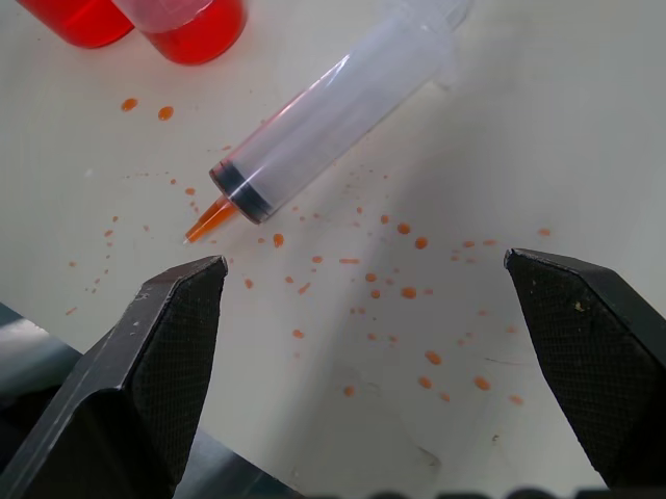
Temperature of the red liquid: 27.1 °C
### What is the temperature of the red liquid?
27.1 °C

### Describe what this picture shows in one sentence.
Two black gripper jaws are open over a white surface spattered with orange drops, with a clear plastic syringe with an orange tip lying on it and two containers of red liquid near the top left.

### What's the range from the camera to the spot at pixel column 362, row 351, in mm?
193 millimetres

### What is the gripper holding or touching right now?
The gripper isn't holding anything; its jaws are open and empty.

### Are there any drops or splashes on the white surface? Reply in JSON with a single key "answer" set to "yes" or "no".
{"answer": "yes"}

